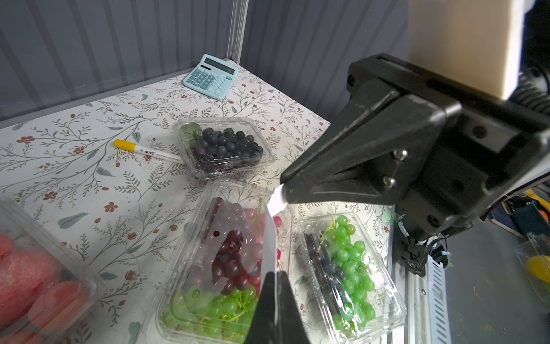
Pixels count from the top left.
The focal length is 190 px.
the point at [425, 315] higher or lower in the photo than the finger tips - lower
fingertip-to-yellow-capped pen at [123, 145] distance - 41.1 cm
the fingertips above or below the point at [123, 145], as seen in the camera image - below
